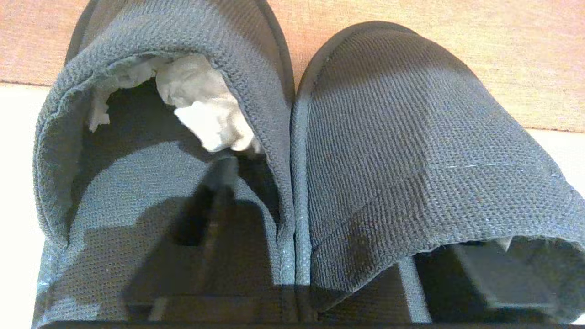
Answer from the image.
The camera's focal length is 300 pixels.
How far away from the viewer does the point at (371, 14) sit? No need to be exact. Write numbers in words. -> Twenty-one centimetres
